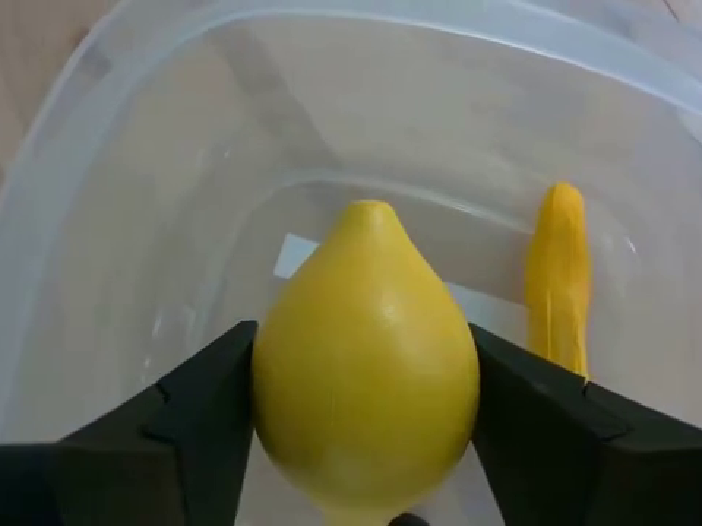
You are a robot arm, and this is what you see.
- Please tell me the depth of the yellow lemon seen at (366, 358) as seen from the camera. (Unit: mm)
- The camera is 80 millimetres from the yellow lemon seen at (366, 358).
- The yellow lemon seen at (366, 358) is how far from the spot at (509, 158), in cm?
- Around 8.9 centimetres.
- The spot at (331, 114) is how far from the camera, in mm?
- 140 millimetres.
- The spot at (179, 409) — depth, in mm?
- Depth: 67 millimetres.
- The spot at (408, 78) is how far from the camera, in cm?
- Maybe 14.3 centimetres.
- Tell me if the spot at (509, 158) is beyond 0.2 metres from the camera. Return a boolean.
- False
